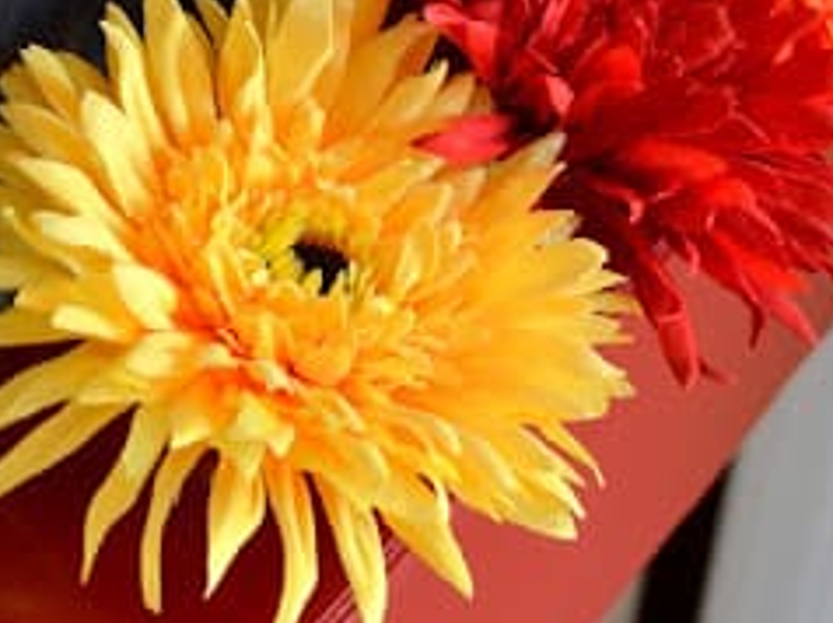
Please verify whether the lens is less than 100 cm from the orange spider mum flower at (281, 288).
Yep
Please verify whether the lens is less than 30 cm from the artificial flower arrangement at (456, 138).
Nope
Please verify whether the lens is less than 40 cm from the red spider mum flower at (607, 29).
Nope
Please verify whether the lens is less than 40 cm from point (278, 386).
Nope
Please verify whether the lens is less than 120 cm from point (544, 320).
Yep
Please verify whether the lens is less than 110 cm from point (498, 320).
Yep
